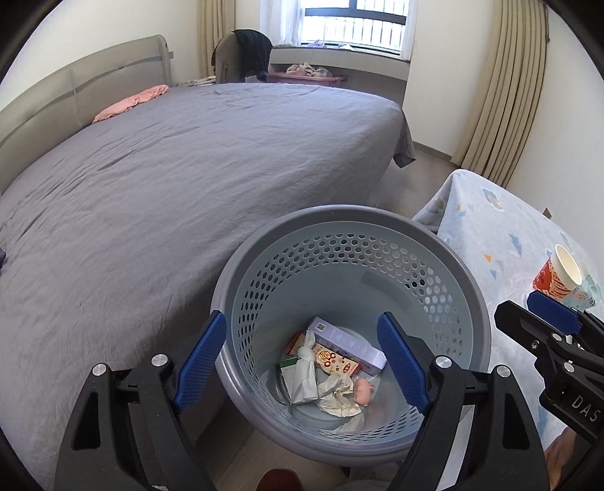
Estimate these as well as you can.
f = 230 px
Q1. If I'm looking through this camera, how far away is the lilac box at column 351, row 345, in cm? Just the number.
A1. 36.9

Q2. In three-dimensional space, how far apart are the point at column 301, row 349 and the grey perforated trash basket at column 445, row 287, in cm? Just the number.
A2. 25.0

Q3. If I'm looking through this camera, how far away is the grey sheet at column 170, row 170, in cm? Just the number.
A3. 30.1

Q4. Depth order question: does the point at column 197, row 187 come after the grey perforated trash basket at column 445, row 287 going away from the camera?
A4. yes

